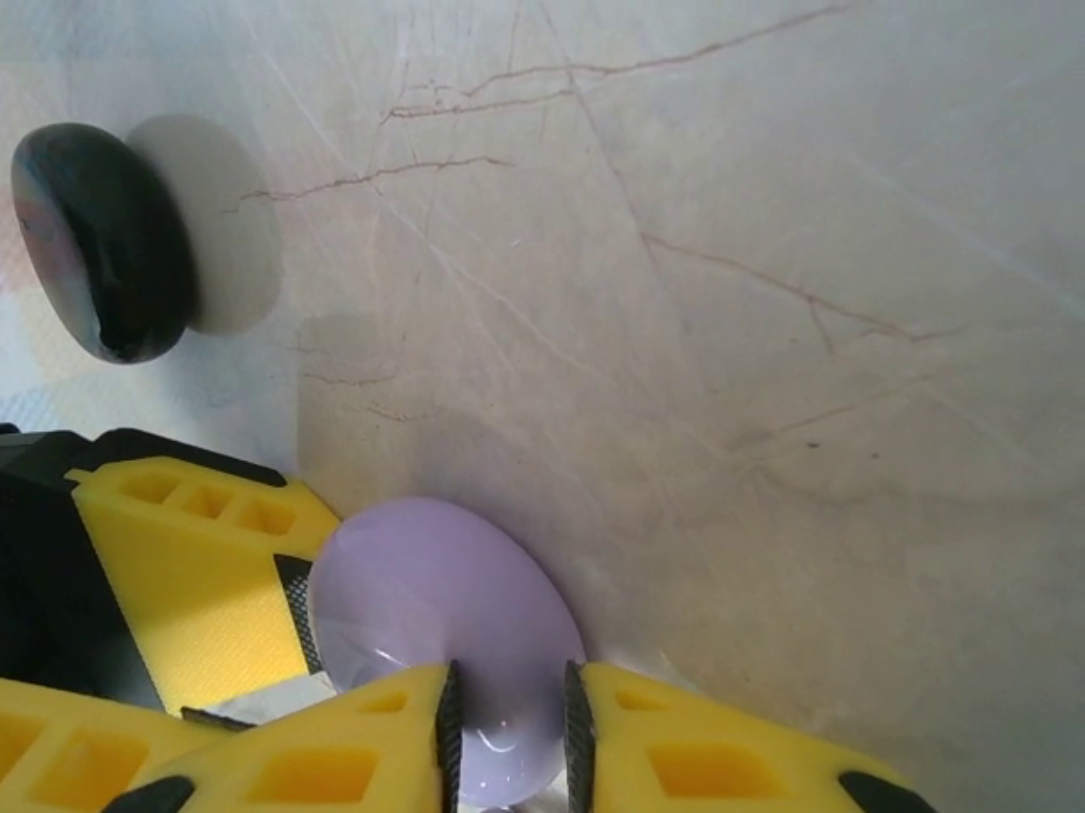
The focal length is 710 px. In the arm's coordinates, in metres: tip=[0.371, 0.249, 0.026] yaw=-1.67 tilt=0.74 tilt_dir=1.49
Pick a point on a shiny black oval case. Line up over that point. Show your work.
Shiny black oval case: at (105, 243)
Going straight down, the gripper lands at: (524, 689)
Offset right in the picture ~ -0.102 m
Offset up in the picture ~ 0.047 m
Picture right, in the arm's axes = (cos(yaw), sin(yaw)) = (cos(-1.67), sin(-1.67)) = (-0.099, -0.995)
Picture up, in the arm's axes = (-sin(yaw), cos(yaw)) = (0.995, -0.099)
Move = offset right * picture right + offset up * picture up = -0.102 * (-0.099, -0.995) + 0.047 * (0.995, -0.099) = (0.057, 0.097) m
Goal = tip + move = (0.371, 0.249) + (0.057, 0.097) = (0.428, 0.346) m
Length of the move = sqrt(0.057**2 + 0.097**2) = 0.113 m
Already lined up (within 0.02 m)? 0.113 >= 0.02, so no
